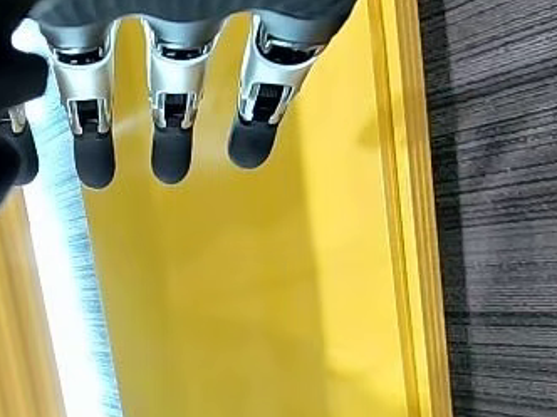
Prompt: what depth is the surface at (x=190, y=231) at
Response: 458 millimeters.

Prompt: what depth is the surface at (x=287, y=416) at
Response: 420 millimeters.

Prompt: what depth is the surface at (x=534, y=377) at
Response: 463 millimeters.

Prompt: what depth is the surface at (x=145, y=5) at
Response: 77 millimeters.

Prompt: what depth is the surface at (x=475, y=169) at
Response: 470 millimeters.

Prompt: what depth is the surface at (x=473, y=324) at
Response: 483 millimeters.

